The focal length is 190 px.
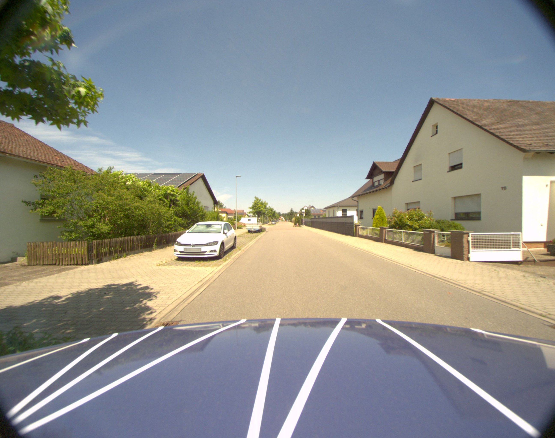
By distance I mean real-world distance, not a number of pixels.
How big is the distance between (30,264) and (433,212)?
62.8 feet

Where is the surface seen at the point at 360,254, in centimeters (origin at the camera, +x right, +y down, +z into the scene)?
(363, 149, 868)

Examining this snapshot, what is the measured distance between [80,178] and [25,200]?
6.29ft

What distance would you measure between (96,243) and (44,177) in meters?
2.96

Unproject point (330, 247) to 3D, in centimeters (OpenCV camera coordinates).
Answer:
(285, 145, 1060)

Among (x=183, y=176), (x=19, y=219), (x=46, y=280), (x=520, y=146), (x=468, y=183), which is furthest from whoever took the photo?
(x=183, y=176)

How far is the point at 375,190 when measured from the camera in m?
19.7

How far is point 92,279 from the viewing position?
5.42 m

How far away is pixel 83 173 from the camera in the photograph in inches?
348

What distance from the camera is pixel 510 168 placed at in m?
8.55

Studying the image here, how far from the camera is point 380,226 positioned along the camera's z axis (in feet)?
40.9

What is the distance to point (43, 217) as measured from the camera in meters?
6.95

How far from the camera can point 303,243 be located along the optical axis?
485 inches

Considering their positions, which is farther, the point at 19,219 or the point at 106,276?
the point at 19,219

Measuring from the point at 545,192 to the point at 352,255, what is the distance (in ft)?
27.8

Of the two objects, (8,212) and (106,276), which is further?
(8,212)

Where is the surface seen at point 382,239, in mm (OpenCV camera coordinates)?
(6541, 1173, 12286)

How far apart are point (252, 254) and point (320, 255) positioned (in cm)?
322

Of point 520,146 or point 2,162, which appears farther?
point 520,146

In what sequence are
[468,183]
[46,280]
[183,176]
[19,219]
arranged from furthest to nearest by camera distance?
[183,176] > [468,183] > [19,219] > [46,280]

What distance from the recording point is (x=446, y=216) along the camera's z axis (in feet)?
38.4

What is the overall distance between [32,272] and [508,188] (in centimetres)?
1827

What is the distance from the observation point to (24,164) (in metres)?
6.49
